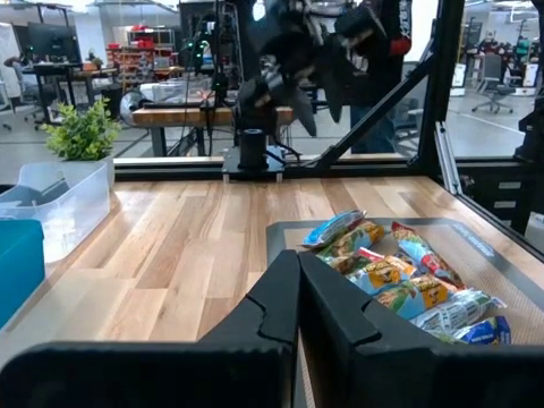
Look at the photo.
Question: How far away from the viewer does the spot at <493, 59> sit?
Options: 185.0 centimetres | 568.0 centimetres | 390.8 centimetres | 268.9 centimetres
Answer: 390.8 centimetres

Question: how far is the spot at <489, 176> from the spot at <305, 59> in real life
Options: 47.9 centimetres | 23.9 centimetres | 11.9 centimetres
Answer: 47.9 centimetres

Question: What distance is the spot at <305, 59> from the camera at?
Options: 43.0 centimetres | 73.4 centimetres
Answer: 43.0 centimetres

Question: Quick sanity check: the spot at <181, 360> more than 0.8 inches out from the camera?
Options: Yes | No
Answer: Yes

